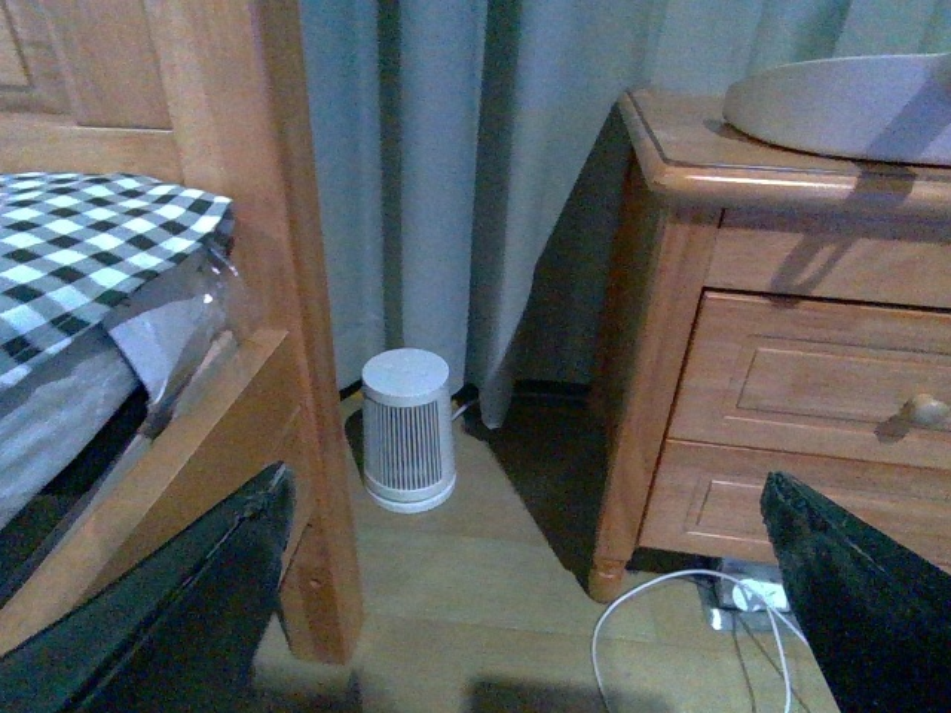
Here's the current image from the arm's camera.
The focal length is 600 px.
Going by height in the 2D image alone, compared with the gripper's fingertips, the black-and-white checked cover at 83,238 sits higher.
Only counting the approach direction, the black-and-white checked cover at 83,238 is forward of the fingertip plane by 18 centimetres.
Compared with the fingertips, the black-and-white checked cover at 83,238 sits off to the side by 19 centimetres to the left.
